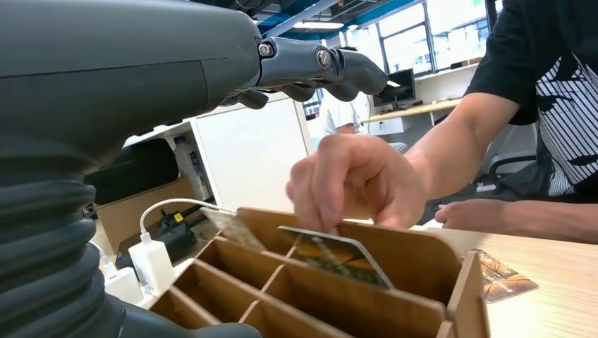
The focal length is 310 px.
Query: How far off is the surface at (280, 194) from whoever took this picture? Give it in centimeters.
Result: Around 47.4 centimeters.
